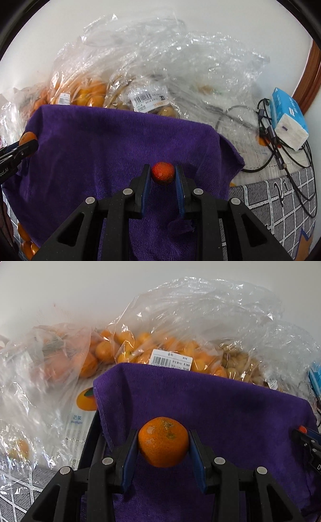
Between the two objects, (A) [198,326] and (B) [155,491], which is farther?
(A) [198,326]

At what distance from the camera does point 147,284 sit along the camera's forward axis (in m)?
0.20

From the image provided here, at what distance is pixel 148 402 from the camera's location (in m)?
0.17

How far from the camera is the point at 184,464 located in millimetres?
131

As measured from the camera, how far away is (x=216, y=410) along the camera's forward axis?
174 millimetres

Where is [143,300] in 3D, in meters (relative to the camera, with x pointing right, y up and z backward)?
(-0.025, 0.128, -0.175)

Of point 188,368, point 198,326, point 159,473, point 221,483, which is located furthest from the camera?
point 198,326

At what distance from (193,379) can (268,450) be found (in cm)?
13.9

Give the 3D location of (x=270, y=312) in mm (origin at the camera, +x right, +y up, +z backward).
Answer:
(217, 160, -194)

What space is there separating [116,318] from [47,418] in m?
0.21

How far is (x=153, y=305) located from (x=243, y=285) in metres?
0.18

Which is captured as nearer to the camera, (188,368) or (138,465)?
(138,465)

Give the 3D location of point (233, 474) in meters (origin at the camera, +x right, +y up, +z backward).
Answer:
(0.037, -0.042, -0.059)

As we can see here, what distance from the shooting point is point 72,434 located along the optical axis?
14.1cm

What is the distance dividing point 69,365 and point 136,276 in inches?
7.21

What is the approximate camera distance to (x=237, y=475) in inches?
2.26

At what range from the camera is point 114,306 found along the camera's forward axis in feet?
0.75

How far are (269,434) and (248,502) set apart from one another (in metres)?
0.15

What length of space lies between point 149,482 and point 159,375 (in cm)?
11.6

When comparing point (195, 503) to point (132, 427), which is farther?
point (132, 427)

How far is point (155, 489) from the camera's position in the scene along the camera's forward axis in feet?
0.37

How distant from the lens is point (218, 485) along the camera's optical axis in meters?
0.06

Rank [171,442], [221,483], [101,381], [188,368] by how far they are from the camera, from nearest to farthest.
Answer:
[221,483] < [171,442] < [101,381] < [188,368]
